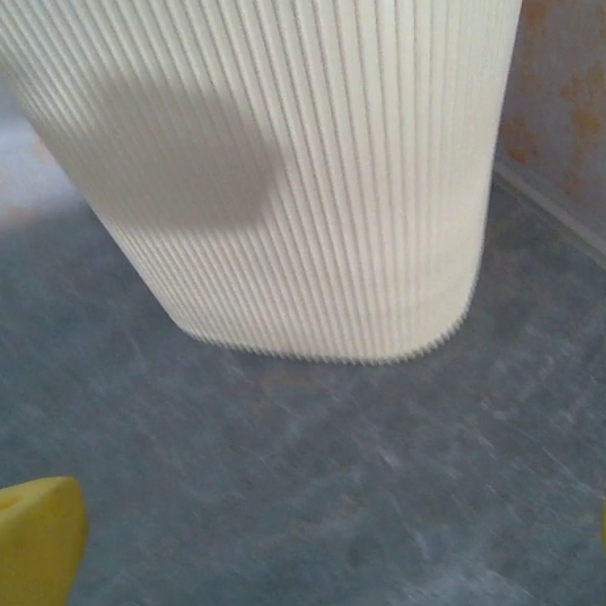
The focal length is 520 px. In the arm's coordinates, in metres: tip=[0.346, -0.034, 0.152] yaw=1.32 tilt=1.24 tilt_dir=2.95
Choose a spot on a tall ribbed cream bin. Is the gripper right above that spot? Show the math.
Tall ribbed cream bin: at (281, 157)
Spot straight below the gripper: below the image
Offset right in the image ≈ -0.022 m
Offset up in the image ≈ 0.126 m
Image right, in the arm's axes = (cos(yaw), sin(yaw)) = (cos(1.32), sin(1.32)) = (0.248, 0.969)
Image up, in the arm's axes = (-sin(yaw), cos(yaw)) = (-0.969, 0.248)
Move = offset right × image right + offset up × image up = -0.022 × (0.248, 0.969) + 0.126 × (-0.969, 0.248) = (-0.128, 0.010) m
New position = tip + move = (0.346, -0.034) + (-0.128, 0.010) = (0.218, -0.024) m
Distance to move = √((-0.128)² + 0.010²) = 0.128 m
Lined up (within 0.02 m)? 0.128 ≥ 0.02, so no
